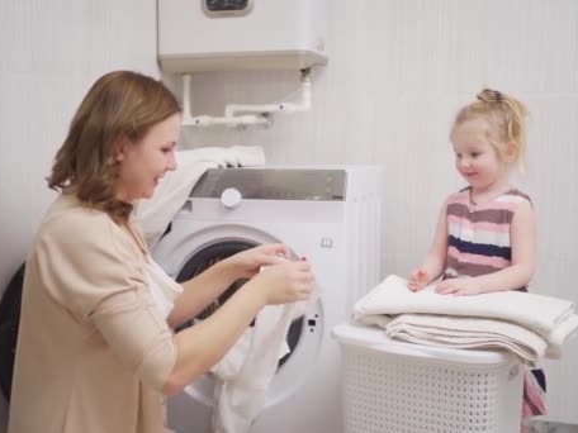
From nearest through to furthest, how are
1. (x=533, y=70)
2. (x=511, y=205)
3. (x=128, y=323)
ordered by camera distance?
(x=128, y=323) < (x=511, y=205) < (x=533, y=70)

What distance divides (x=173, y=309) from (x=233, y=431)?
0.49 m

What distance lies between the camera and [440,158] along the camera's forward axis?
7.46ft

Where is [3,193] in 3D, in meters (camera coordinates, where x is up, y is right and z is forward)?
(0.05, -0.64, 1.62)

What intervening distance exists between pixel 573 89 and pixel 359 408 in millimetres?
1197

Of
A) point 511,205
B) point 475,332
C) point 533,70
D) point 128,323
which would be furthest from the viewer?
point 533,70

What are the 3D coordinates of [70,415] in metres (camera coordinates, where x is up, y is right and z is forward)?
(-0.33, -0.36, 1.20)

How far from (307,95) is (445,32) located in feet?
1.56

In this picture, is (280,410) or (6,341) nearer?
(6,341)

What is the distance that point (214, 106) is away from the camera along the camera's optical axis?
8.22ft

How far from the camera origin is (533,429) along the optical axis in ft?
7.24

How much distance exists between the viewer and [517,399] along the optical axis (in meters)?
1.55

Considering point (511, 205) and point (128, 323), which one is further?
point (511, 205)

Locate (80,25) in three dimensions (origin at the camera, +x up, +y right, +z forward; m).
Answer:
(0.50, -0.55, 1.90)

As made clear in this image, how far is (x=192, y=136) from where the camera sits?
2.53m

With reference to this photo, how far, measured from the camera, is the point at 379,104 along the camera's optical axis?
91.5 inches

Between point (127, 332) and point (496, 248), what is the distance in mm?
977

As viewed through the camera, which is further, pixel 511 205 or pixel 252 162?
pixel 252 162

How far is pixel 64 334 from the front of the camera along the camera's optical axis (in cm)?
120

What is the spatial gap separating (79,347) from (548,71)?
1598 mm

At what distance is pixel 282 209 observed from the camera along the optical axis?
1869 mm

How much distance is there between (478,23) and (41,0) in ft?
4.13

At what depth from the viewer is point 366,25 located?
232cm
